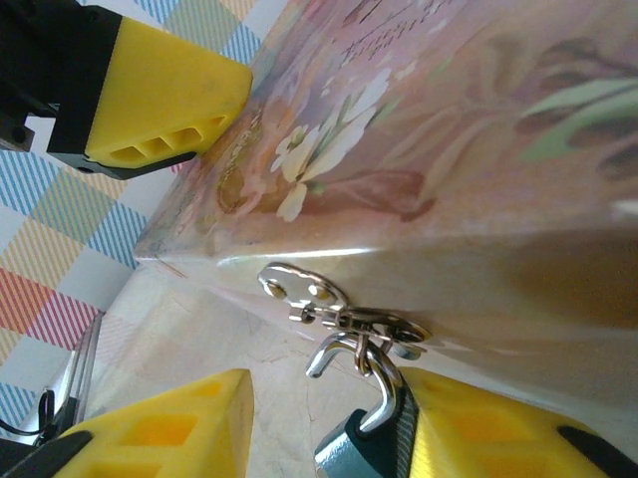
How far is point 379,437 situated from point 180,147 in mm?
117

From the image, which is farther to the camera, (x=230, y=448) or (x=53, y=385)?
(x=53, y=385)

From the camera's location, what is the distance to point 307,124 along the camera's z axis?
0.09 metres

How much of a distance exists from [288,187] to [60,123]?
11.5 cm

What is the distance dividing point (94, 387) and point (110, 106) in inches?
15.66

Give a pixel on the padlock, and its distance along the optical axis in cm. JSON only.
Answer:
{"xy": [367, 460], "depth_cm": 8.4}

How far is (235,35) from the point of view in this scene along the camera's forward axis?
0.63 m

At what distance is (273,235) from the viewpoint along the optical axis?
0.233 ft

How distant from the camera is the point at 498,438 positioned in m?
0.07

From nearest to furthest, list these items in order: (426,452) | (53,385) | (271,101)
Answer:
(426,452) < (271,101) < (53,385)

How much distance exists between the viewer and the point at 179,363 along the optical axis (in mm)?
287

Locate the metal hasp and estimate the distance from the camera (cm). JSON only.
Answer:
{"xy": [339, 309], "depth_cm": 7.6}

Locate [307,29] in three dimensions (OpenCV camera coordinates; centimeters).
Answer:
(-0.2, -7.3, 13.5)

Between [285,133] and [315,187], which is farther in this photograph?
[285,133]

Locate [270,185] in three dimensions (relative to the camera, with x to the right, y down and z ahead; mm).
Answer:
(-9, -12, 83)

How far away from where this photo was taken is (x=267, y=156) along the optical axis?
94 mm

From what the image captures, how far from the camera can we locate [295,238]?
0.213 ft

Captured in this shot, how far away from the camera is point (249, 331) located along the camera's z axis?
0.23m

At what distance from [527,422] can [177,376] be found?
0.26 meters
